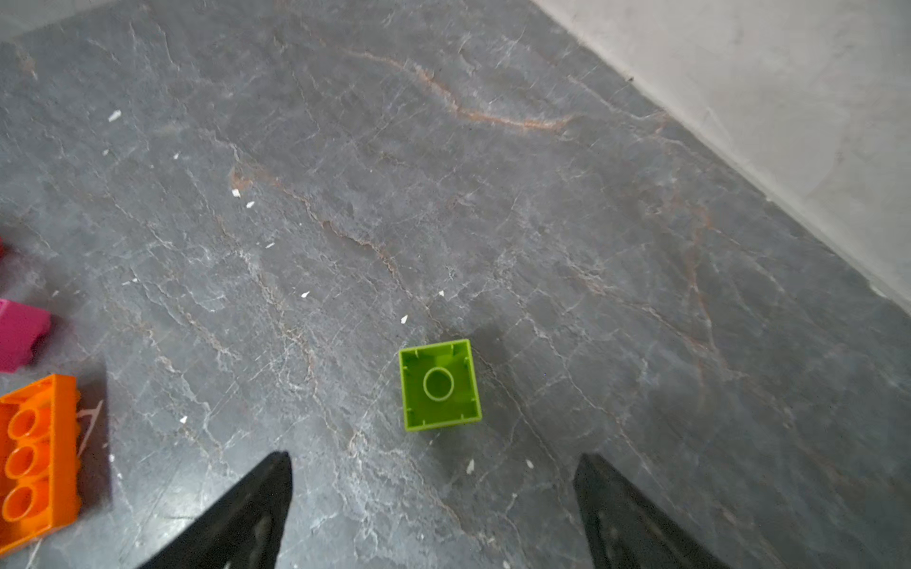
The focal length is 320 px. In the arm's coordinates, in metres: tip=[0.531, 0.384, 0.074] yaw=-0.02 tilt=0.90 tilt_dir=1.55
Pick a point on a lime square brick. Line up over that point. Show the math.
Lime square brick: at (439, 383)
Spot straight below the gripper: (441, 459)
Error right in the picture ≈ -0.002 m
Error up in the picture ≈ 0.028 m
Picture right, in the arm's axes = (cos(yaw), sin(yaw)) = (cos(-0.02), sin(-0.02)) = (1.000, -0.020)
Picture up, in the arm's axes = (-sin(yaw), cos(yaw)) = (0.020, 1.000)
Move = error right · picture right + error up · picture up = -0.002 · (1.000, -0.020) + 0.028 · (0.020, 1.000) = (-0.001, 0.028) m
Goal = tip + move = (0.531, 0.384) + (-0.001, 0.028) = (0.530, 0.412) m
Length of the move = √((-0.001)² + 0.028²) = 0.028 m
Lined up already (within 0.02 m)? 0.028 ≥ 0.02, so no
